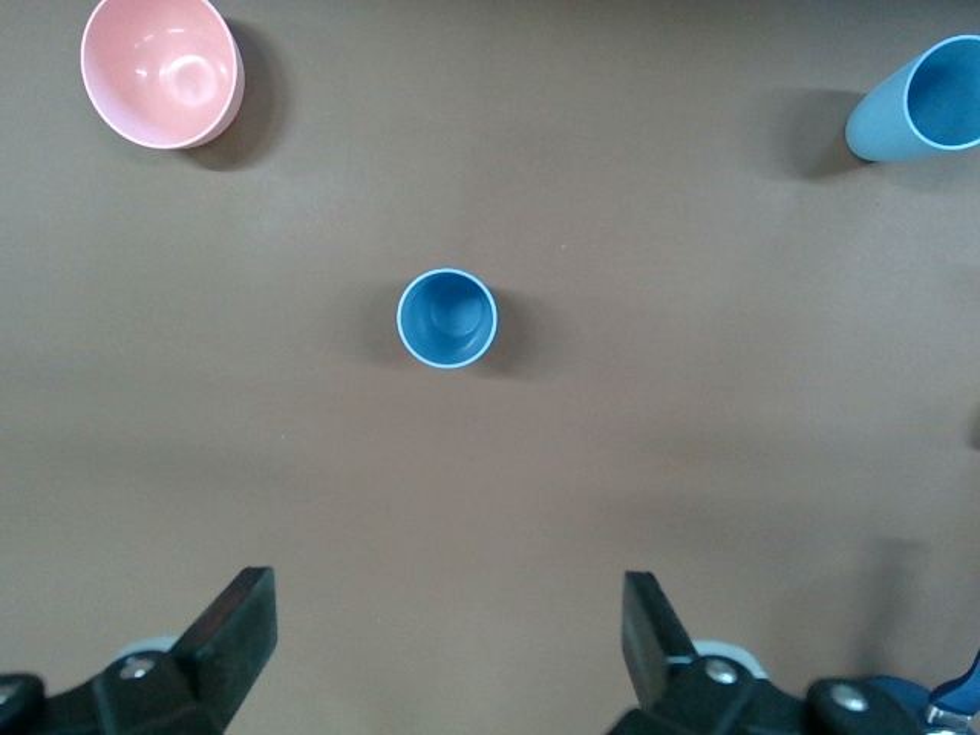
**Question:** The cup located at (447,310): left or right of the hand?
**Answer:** Left

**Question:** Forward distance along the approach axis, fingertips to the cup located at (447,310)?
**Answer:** 41.8 centimetres

